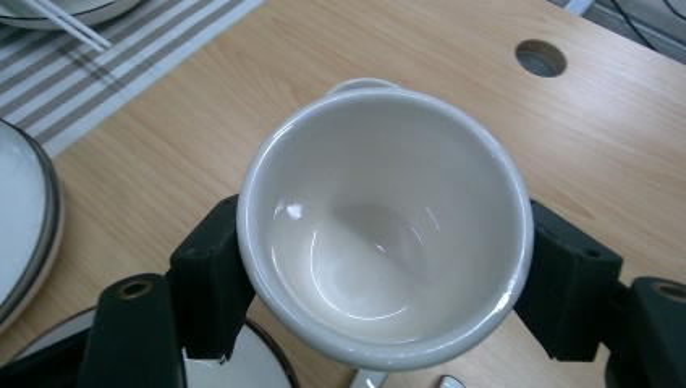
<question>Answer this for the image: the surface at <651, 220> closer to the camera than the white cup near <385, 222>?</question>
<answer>No</answer>
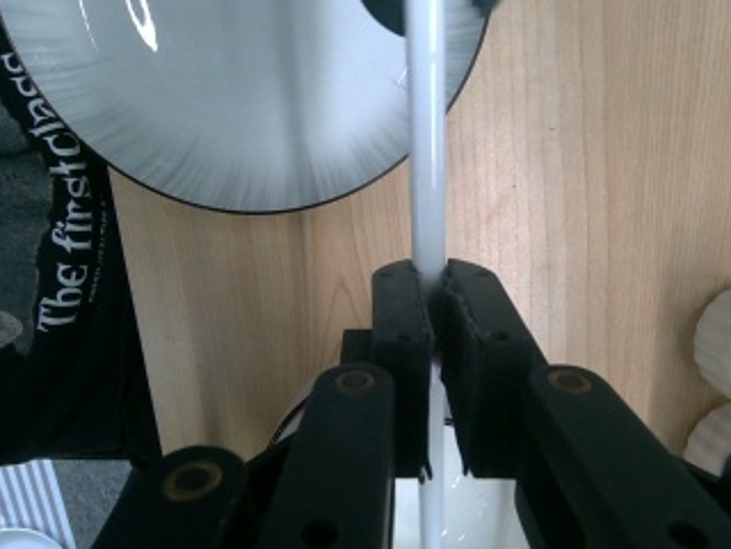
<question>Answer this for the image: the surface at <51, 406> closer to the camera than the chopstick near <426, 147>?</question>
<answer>No</answer>
